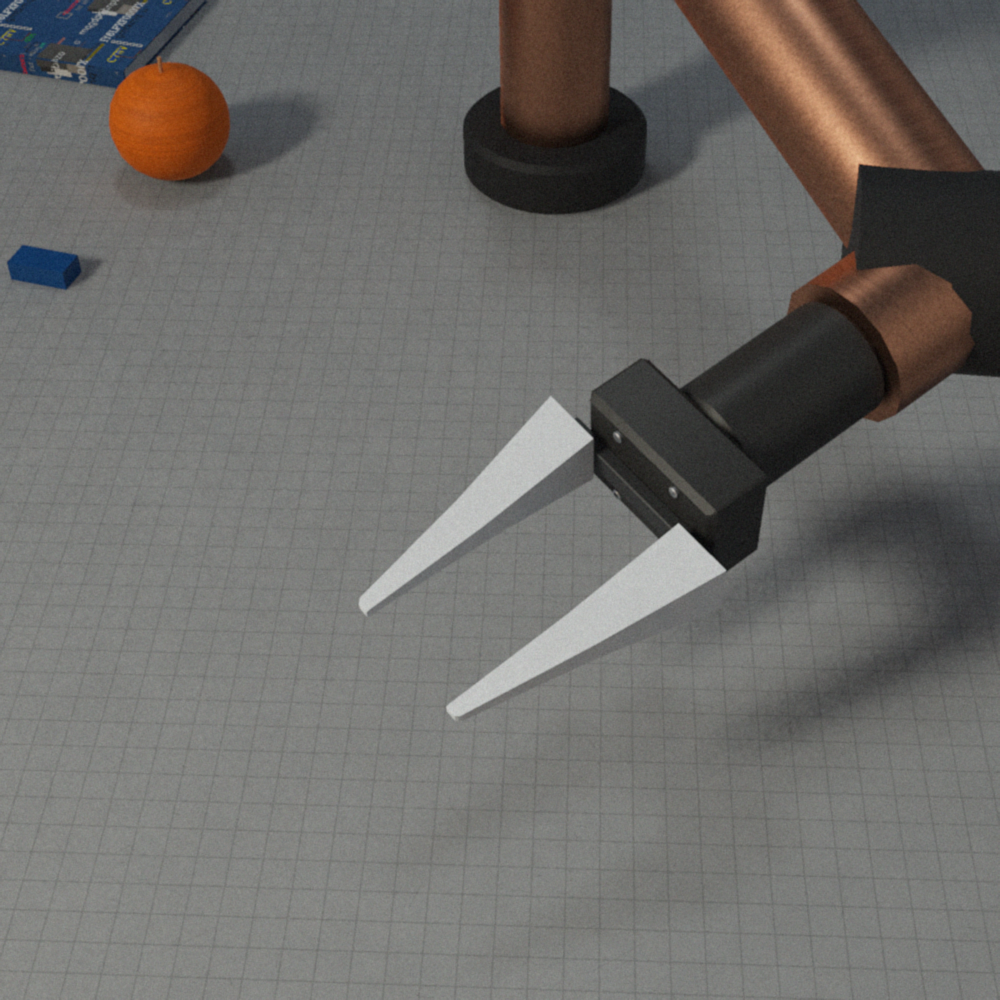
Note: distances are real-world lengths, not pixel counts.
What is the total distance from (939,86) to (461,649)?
600 mm

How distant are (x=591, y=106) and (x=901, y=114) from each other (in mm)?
327

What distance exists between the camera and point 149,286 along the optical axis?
1004 mm

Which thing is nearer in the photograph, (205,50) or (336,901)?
(336,901)

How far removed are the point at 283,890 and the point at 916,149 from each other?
0.41m

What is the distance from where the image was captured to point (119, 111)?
104.6 cm

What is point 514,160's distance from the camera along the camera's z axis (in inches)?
40.68

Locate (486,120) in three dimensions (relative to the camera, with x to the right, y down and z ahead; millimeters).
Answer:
(-9, -240, 1068)

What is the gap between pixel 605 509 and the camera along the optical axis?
2.820 feet

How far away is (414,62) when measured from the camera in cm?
119.2

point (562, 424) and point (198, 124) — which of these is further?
point (198, 124)

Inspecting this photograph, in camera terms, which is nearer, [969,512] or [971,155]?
[971,155]

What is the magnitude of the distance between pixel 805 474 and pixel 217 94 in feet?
1.49

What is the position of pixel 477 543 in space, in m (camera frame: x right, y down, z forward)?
(-0.009, 0.018, 0.682)

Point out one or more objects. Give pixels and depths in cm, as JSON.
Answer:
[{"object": "block", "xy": [44, 267], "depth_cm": 99.8}]

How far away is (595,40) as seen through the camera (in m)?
1.00

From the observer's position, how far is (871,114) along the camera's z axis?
29.01 inches

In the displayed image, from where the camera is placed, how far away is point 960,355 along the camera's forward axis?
0.71 metres
